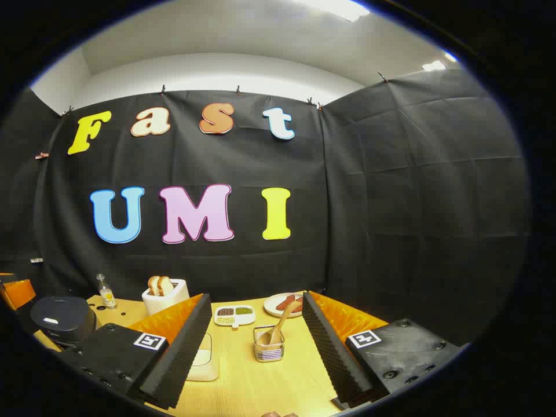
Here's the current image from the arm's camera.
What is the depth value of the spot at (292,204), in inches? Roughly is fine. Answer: 43 in
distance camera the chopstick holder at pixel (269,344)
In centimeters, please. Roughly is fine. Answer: 36 cm
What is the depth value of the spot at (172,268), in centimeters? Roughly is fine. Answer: 77 cm
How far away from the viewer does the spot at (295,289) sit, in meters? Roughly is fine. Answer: 1.05 m
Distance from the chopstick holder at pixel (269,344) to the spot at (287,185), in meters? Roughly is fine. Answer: 0.94 m
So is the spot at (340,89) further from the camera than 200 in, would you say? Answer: No
